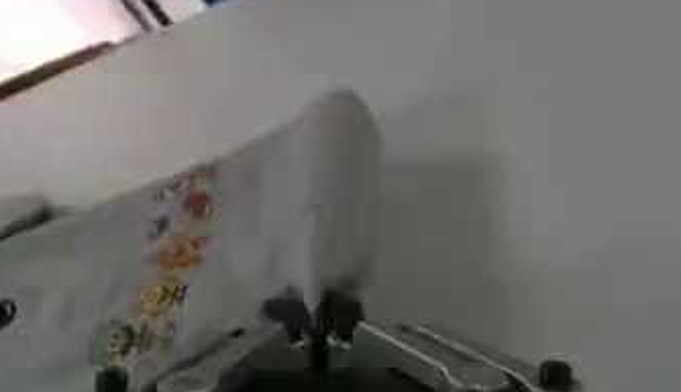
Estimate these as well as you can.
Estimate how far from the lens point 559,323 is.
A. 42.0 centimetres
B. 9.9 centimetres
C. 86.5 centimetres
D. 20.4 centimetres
D. 20.4 centimetres
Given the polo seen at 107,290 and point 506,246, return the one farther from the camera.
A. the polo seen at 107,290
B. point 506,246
A. the polo seen at 107,290
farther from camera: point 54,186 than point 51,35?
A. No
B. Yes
A. No
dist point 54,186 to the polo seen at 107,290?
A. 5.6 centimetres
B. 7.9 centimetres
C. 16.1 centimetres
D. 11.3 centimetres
C. 16.1 centimetres
